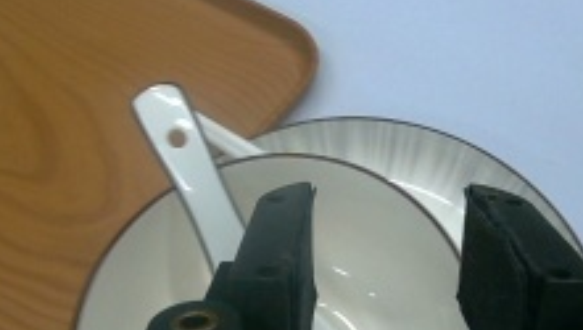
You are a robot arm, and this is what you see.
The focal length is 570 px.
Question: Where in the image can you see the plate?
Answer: (375, 138)

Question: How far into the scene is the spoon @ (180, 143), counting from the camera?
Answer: Around 18.6 cm.

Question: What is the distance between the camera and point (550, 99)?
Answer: Around 29.2 cm.

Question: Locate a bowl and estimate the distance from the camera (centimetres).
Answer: (381, 291), 20.2 cm

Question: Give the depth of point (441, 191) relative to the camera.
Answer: Around 24.4 cm.

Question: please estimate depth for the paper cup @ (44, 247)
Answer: No paper cup in this image.

